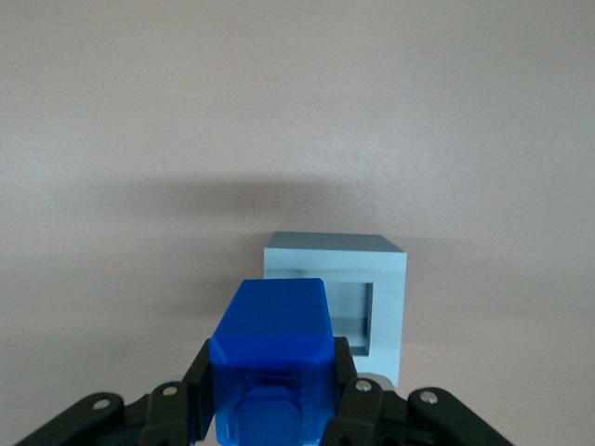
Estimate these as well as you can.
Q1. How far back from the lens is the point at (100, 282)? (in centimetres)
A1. 30.9

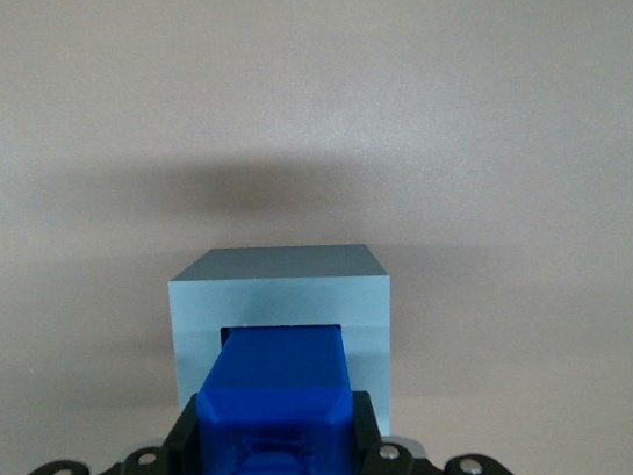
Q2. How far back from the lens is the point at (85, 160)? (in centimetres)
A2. 25.1

